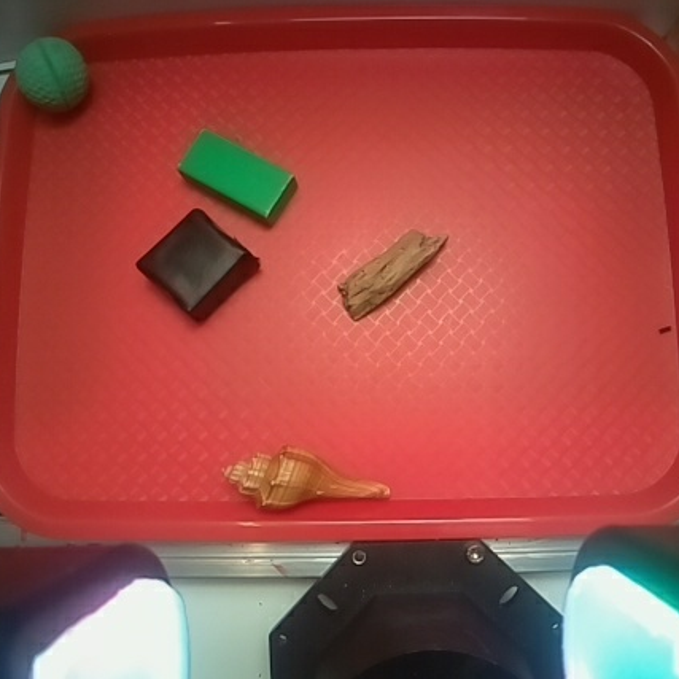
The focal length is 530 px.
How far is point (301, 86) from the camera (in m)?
0.324
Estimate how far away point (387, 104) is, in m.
0.321
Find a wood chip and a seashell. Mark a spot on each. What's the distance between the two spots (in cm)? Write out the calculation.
Wood chip: at (391, 275), depth ≈ 30.0 cm
Seashell: at (301, 477), depth ≈ 27.5 cm
Difference across the image ≈ 12.1 cm
Depth difference = 30.0 − 27.5 = 2.5 cm
Total distance = √(difference across the image² + depth difference²) = √(12.1² + 2.5²) = 12.4 cm
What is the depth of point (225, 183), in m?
0.308
